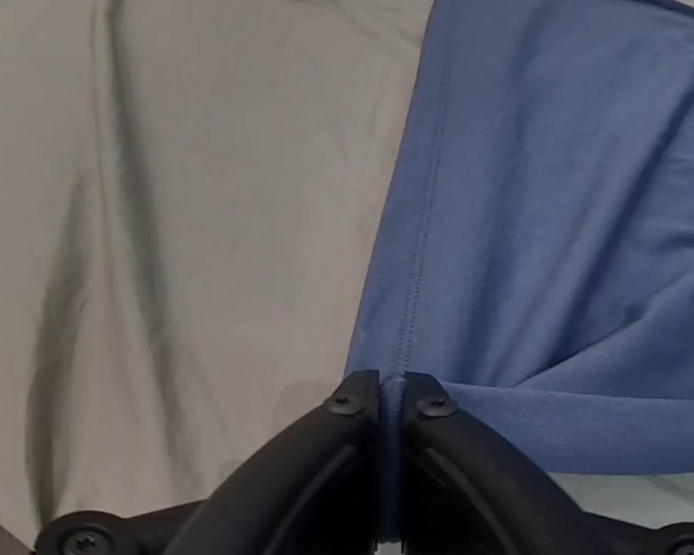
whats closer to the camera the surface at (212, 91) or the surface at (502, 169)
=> the surface at (502, 169)
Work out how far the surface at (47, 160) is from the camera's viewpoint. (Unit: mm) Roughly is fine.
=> 210 millimeters
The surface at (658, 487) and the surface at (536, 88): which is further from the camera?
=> the surface at (536, 88)
